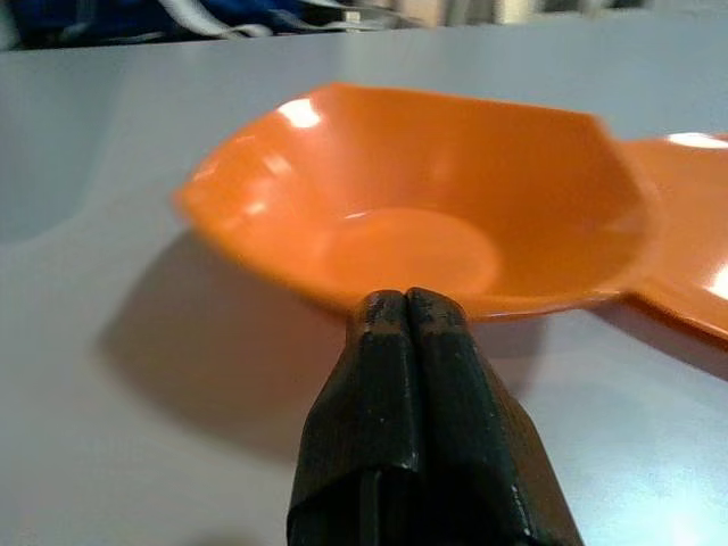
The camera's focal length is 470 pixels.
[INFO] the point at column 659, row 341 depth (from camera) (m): 0.192
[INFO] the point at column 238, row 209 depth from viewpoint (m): 0.191
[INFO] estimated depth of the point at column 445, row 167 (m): 0.257
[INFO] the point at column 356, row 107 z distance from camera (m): 0.253
